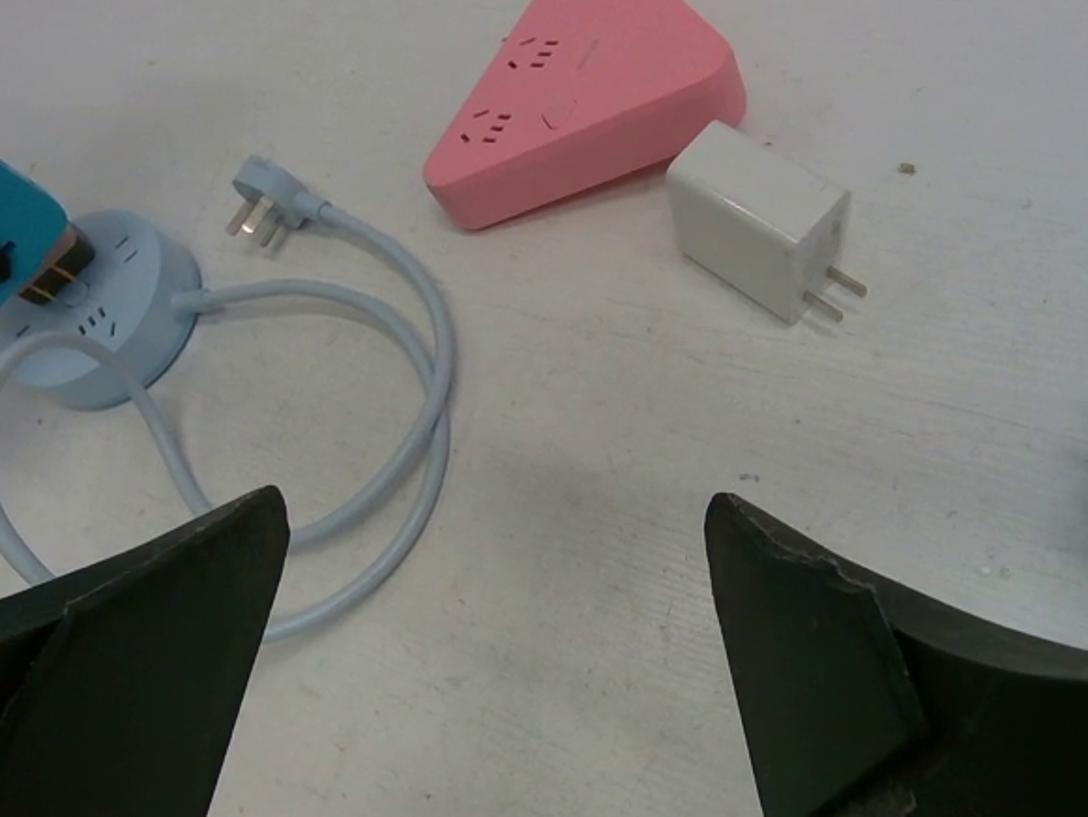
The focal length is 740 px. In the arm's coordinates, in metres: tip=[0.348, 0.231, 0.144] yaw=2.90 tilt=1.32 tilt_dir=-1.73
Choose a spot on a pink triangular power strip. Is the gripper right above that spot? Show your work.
Pink triangular power strip: pixel (609, 75)
Where the gripper would land: (613, 617)
Offset right in the picture ≈ 0.017 m
Offset up in the picture ≈ 0.203 m
Picture right, in the arm's axes = (cos(yaw), sin(yaw)) = (cos(2.90), sin(2.90)) = (-0.971, 0.239)
Picture up, in the arm's axes = (-sin(yaw), cos(yaw)) = (-0.239, -0.971)
Move = offset right · picture right + offset up · picture up = 0.017 · (-0.971, 0.239) + 0.203 · (-0.239, -0.971) = (-0.065, -0.193) m
Target = tip + move = (0.348, 0.231) + (-0.065, -0.193) = (0.283, 0.038) m
Distance to move = √((-0.065)² + (-0.193)²) = 0.204 m
Lined up (within 0.02 m)? 0.204 ≥ 0.02, so no
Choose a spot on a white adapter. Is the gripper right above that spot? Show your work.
White adapter: pixel (759, 220)
Where the gripper would land: (613, 617)
Offset right in the picture ≈ 0.064 m
Offset up in the picture ≈ 0.115 m
Picture right, in the arm's axes = (cos(yaw), sin(yaw)) = (cos(2.90), sin(2.90)) = (-0.971, 0.239)
Picture up, in the arm's axes = (-sin(yaw), cos(yaw)) = (-0.239, -0.971)
Move = offset right · picture right + offset up · picture up = 0.064 · (-0.971, 0.239) + 0.115 · (-0.239, -0.971) = (-0.090, -0.096) m
Target = tip + move = (0.348, 0.231) + (-0.090, -0.096) = (0.258, 0.135) m
Distance to move = √((-0.090)² + (-0.096)²) = 0.132 m
Lined up (within 0.02 m)? 0.132 ≥ 0.02, so no
